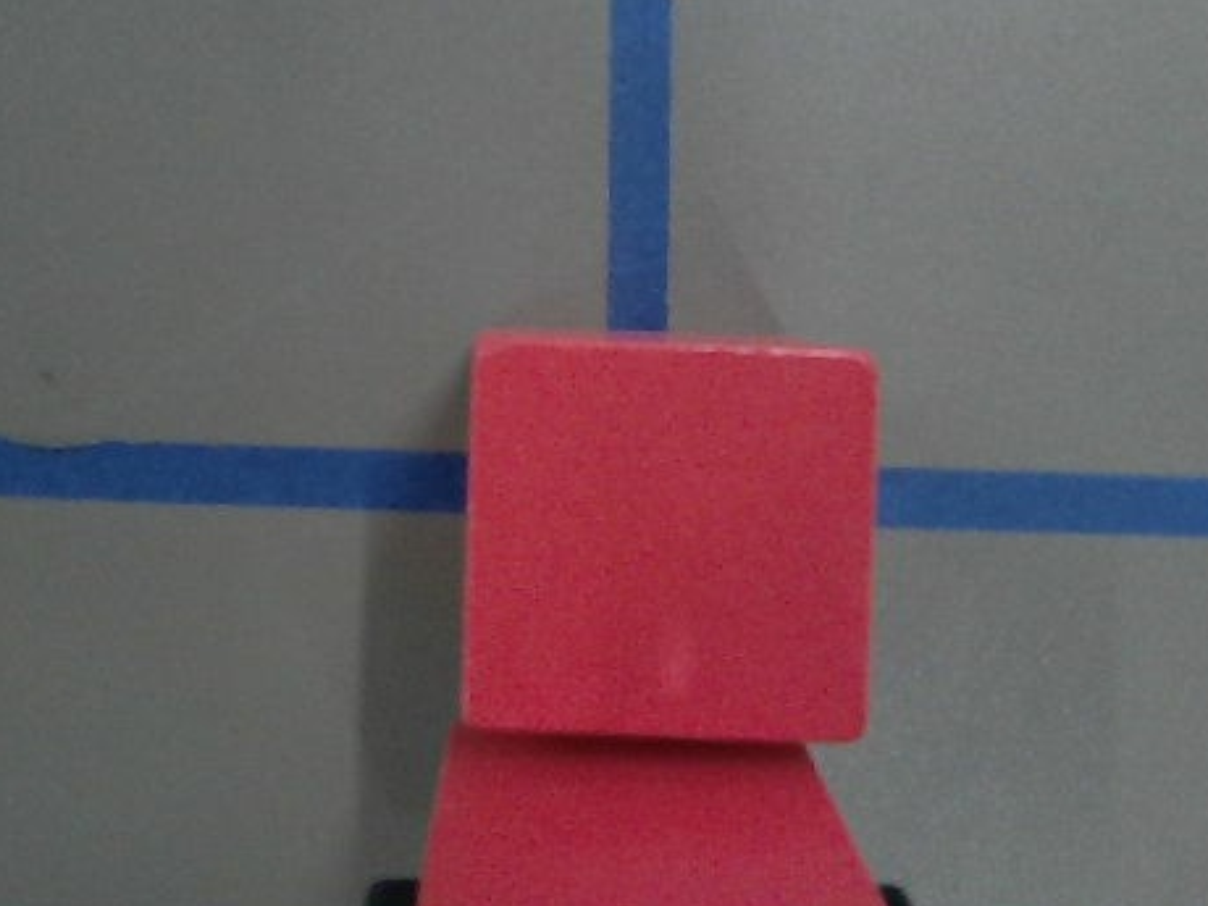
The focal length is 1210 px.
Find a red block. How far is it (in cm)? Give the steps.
Pixel: (670, 487)
Endpoints: (467, 529), (871, 545)
Span in pixels = sqrt((871 - 467)^2 + (545 - 529)^2) = 404 px
True span: about 5.1 cm
Distance = focal length * true span / span in pixels = 1210 * 5.1 / 404 = 15.3 cm
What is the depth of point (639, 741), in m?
0.166
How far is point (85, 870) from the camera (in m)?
0.202
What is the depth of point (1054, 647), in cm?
20.1
